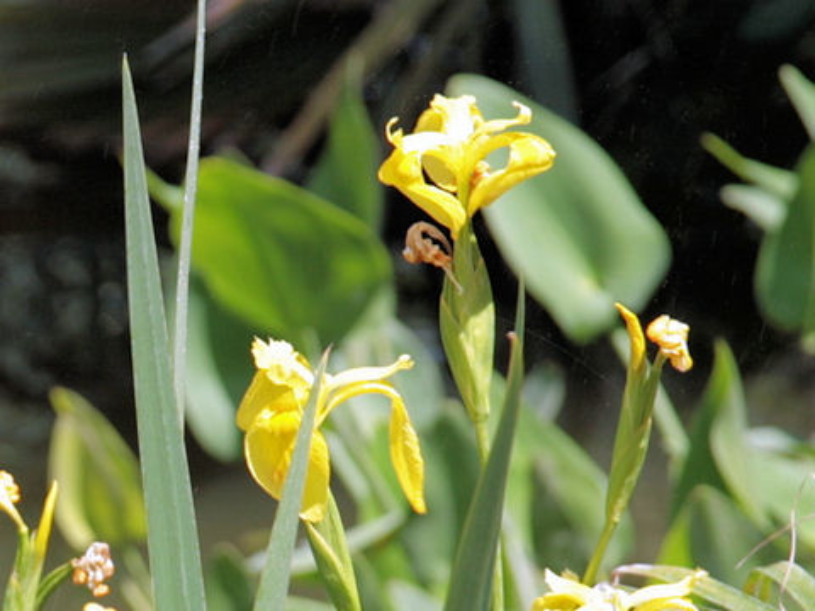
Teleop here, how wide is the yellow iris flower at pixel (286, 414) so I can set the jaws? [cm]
8.7 cm

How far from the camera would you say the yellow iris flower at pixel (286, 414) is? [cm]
100.6 cm

